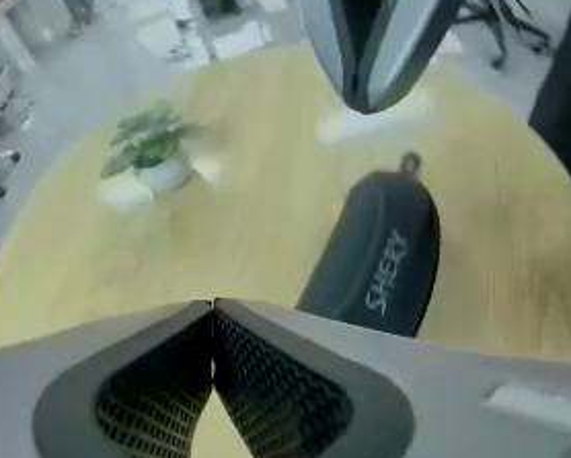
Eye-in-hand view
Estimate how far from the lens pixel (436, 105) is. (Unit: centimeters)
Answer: 31 cm
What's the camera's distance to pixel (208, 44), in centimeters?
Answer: 188 cm
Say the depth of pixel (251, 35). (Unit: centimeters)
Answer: 186 cm
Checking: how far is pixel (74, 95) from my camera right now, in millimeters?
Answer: 1930 mm
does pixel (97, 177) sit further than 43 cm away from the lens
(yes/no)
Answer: No
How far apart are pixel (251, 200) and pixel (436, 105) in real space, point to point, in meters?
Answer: 0.22 m
